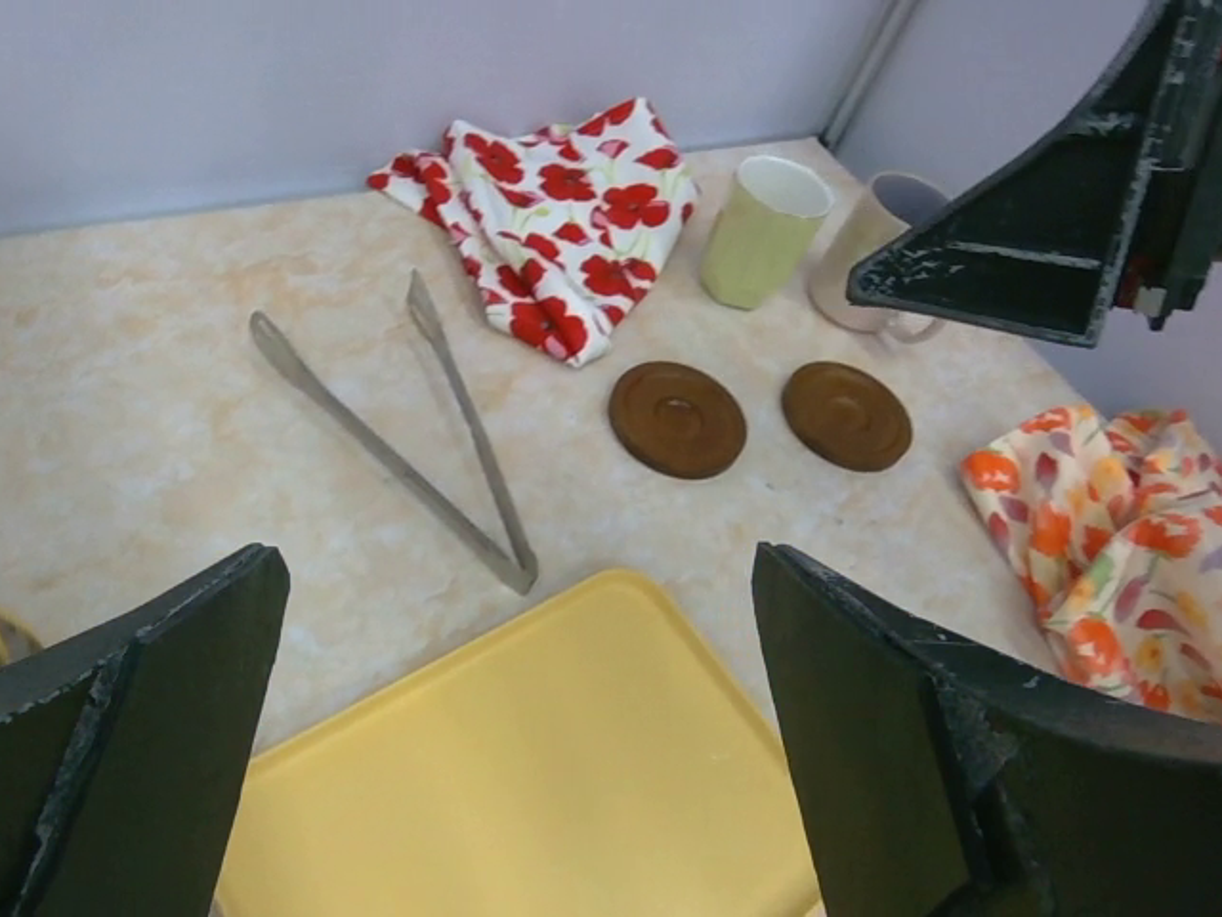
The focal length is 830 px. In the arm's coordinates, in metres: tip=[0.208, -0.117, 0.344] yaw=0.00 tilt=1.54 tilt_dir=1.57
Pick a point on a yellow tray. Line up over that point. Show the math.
Yellow tray: pixel (550, 782)
Going straight down, the gripper lands at: (395, 913)
Offset right in the picture ≈ 0.079 m
Offset up in the picture ≈ 0.068 m
Picture right, in the arm's axes = (cos(yaw), sin(yaw)) = (cos(0.00), sin(0.00)) = (1.000, 0.000)
Picture up, in the arm's axes = (-sin(yaw), cos(yaw)) = (0.000, 1.000)
Move = offset right × picture right + offset up × picture up = 0.079 × (1.000, 0.000) + 0.068 × (0.000, 1.000) = (0.079, 0.068) m
Goal = tip + move = (0.208, -0.117) + (0.079, 0.068) = (0.287, -0.049) m
Distance to move = √(0.079² + 0.068²) = 0.104 m
Lined up to begin with (within 0.02 m)? 0.104 ≥ 0.02, so no
